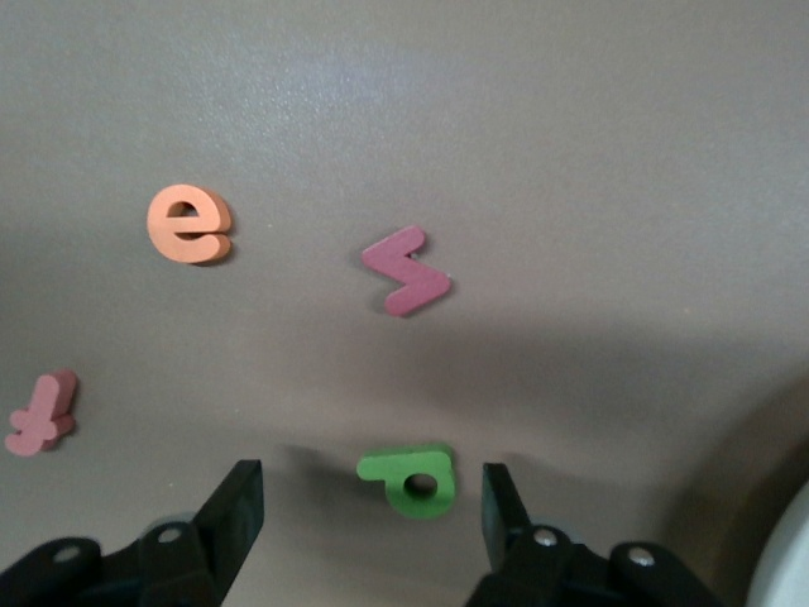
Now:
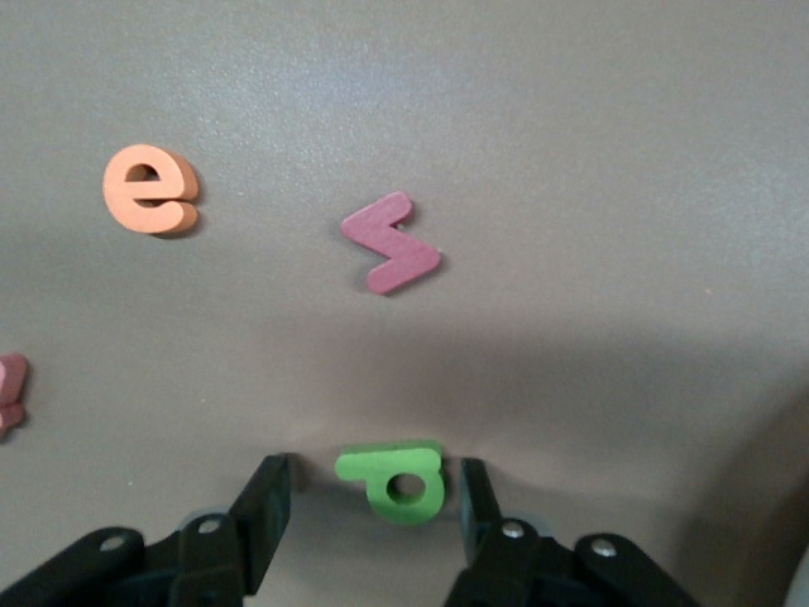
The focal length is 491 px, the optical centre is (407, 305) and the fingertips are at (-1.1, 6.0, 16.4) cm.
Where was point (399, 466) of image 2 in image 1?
[413, 467]
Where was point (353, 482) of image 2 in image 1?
[373, 481]
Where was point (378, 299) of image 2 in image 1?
[394, 319]
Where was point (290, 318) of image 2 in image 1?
[314, 336]
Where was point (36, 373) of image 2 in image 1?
[84, 388]
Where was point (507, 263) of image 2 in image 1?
[510, 286]
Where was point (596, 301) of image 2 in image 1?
[591, 316]
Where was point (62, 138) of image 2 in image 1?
[108, 177]
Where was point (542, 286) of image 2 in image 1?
[542, 305]
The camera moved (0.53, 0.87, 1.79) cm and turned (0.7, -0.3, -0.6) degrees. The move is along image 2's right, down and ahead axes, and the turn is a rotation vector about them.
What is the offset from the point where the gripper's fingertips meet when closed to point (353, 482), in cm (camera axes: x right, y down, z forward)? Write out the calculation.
Same point in image 1: (373, 481)
Lens distortion: small
Without the rotation = (373, 481) rotated by (-0.7, 0.3, 0.6) degrees = (374, 487)
Disparity in x = 374 - 353 = 21 px
Pixels from centre = 374 - 407 = -33 px
Depth = (focal length * move right - pixels from centre * move ahead) / disparity = (491 * 0.53 - (-33) * 1.79) / 21 = (260.23 - (-59.07)) / 21 = 319.3 / 21 = 15.2 cm
Right of the camera = (x - centre x) * depth / focal length = (353 - 407) * 15.2 / 491 = -1.7 cm
Down from the camera = (y - centre y) * depth / focal length = (482 - 305) * 15.2 / 491 = 5.5 cm
Offset = (right, down, depth) - fingertips = (-1.7, 5.5, 15.2) - (-1.1, 6.0, 16.4) = (-0.6, -0.5, -1.2) cm
If I closed now, would that point be between the fingertips? yes
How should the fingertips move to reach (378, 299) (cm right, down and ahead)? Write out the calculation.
Same point in image 1: (394, 319)
Lens distortion: small
Without the rotation = (394, 319) rotated by (-0.7, 0.3, 0.6) degrees = (396, 325)
Disparity in y = 325 - 299 = 26 px
Pixels from centre = 325 - 305 = 20 px
Depth = (focal length * move down - pixels from centre * move ahead) / disparity = (491 * 0.87 - 20 * 1.79) / 26 = (427.17 - 35.8) / 26 = 391.37 / 26 = 15.1 cm
Right of the camera = (x - centre x) * depth / focal length = (378 - 407) * 15.1 / 491 = -0.9 cm
Down from the camera = (y - centre y) * depth / focal length = (299 - 305) * 15.1 / 491 = -0.2 cm
Offset = (right, down, depth) - fingertips = (-0.9, -0.2, 15.1) - (-1.1, 6.0, 16.4) = (0.2, -6.2, -1.3) cm
If I closed now, would that point be between the fingertips? no
